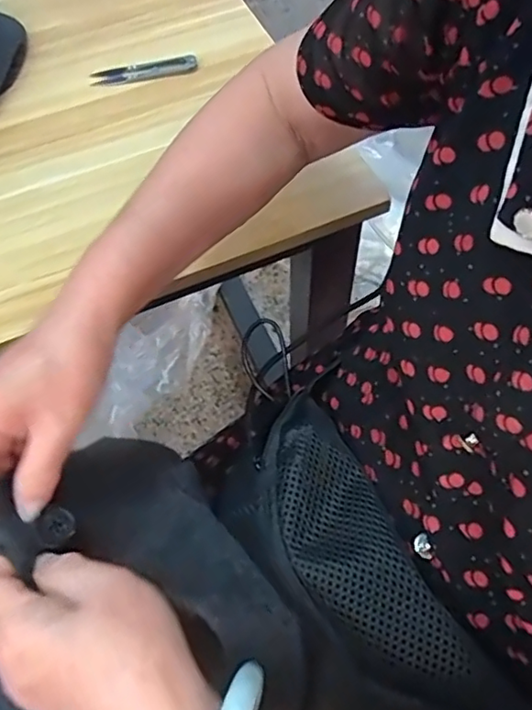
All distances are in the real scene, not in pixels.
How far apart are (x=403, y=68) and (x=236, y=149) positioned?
0.373ft

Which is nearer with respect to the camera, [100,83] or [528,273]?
[528,273]

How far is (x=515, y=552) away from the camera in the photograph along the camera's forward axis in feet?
0.833

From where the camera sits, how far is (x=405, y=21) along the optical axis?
24.8 centimetres

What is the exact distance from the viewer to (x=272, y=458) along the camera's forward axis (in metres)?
0.370

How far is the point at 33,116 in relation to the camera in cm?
51.7

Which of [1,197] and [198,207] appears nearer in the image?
[198,207]

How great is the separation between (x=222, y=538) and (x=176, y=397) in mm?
836

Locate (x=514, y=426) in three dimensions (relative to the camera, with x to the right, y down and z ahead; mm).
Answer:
(99, 28, 238)

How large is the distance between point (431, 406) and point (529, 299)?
76mm

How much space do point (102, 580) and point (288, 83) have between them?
0.288 m

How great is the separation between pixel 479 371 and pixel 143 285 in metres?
0.180

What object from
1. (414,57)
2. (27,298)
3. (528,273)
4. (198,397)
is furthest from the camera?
(198,397)

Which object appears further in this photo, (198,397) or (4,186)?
(198,397)

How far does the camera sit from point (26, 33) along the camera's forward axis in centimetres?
57.2

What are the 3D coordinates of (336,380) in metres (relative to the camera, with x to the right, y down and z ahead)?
(0.051, 0.017, 0.427)

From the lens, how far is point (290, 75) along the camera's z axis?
13.37 inches

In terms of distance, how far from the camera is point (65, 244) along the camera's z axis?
44.5cm

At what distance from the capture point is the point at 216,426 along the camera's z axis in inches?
44.80

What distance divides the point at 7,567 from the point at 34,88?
454 millimetres

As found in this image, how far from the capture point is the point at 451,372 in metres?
0.272

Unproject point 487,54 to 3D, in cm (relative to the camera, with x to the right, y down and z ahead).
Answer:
(8.7, -11.8, 21.8)

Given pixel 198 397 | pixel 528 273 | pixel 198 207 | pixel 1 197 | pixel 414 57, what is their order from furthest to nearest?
pixel 198 397
pixel 1 197
pixel 198 207
pixel 414 57
pixel 528 273
